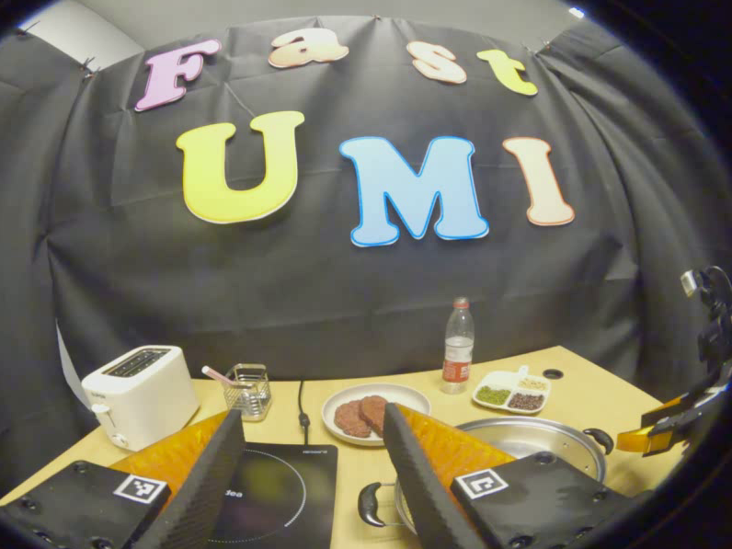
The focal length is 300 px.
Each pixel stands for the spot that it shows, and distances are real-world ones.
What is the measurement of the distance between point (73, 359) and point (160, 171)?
2.519 feet

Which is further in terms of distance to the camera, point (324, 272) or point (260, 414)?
point (324, 272)

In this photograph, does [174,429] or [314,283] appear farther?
[314,283]

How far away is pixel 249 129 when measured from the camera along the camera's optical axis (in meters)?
0.657

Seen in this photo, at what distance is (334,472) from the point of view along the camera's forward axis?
312 millimetres

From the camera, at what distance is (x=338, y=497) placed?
299 mm

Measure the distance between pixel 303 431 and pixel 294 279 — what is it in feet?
1.289

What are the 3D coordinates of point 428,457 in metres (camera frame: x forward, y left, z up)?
(0.091, -0.029, -0.078)

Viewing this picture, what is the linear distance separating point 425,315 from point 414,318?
0.030m

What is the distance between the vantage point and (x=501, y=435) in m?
0.370

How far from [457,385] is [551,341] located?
0.414m

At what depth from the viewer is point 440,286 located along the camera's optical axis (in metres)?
0.729

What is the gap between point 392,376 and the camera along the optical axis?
701 millimetres

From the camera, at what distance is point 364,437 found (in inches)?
17.43

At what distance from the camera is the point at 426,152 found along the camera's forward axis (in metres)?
0.727

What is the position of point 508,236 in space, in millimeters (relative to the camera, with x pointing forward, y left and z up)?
(735, -394, 117)

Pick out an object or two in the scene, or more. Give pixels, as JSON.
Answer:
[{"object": "cooktop", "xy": [259, 520]}]

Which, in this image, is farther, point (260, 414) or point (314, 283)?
point (314, 283)
